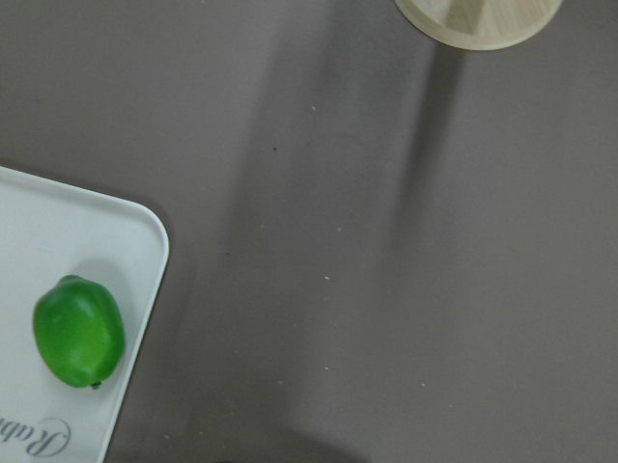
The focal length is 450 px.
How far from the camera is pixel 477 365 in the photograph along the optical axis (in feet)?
1.044

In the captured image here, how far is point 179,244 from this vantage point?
324 mm

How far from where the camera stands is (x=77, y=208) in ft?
1.060

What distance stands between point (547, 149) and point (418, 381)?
0.199m

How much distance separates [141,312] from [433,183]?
231mm

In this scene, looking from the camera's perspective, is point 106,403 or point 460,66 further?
point 460,66

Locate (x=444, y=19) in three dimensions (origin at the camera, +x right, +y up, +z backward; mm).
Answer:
(103, 162, -343)

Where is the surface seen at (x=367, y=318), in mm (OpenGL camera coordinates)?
(41, -64, -321)

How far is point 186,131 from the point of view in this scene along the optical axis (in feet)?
1.097

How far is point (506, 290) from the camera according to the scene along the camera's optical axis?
0.325 m

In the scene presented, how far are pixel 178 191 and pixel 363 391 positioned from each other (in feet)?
0.644

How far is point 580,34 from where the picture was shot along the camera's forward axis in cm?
35.2

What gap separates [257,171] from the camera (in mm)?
332

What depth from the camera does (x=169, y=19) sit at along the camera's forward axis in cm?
34.5

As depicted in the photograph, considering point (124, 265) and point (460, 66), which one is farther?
point (460, 66)

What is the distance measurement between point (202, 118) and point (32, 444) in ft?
0.842

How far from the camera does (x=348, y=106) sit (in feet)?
1.115

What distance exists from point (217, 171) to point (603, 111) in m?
0.299

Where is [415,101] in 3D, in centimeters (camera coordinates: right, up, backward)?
(8.1, 9.8, -34.2)

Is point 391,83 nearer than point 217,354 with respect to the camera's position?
No

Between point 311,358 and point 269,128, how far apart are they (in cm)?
17.2
